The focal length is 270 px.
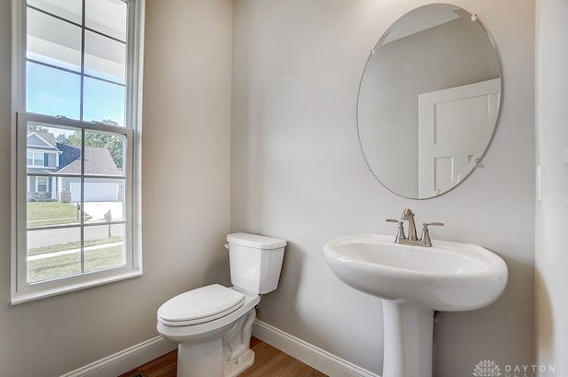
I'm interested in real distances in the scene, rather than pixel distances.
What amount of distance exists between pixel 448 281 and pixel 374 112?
93 cm

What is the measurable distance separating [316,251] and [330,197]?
352mm

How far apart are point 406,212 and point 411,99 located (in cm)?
57

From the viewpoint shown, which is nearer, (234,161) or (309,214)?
(309,214)

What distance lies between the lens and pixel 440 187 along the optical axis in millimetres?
1249

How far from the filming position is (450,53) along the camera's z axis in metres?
1.23

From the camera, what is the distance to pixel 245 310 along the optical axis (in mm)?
1570

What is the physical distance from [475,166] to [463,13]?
678 mm

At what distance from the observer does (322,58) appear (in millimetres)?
1627

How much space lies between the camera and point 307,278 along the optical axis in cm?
171

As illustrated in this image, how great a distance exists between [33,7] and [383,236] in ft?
6.95

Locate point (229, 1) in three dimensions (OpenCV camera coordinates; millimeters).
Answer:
(-437, -1499, 2130)

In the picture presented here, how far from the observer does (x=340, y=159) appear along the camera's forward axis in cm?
156

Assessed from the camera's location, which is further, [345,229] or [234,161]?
[234,161]

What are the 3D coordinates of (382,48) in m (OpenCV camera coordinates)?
(0.51, -0.73, 1.40)

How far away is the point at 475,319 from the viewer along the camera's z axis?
3.82 ft

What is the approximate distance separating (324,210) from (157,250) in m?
1.12

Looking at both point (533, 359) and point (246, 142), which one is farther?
point (246, 142)

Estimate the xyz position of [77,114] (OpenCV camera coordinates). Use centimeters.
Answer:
(-115, -41, 147)

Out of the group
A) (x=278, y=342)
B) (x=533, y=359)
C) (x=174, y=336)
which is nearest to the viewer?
(x=533, y=359)

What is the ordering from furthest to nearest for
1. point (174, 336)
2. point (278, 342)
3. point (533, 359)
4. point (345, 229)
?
point (278, 342), point (345, 229), point (174, 336), point (533, 359)

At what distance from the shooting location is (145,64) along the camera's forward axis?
66.1 inches

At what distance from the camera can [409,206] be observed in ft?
4.37
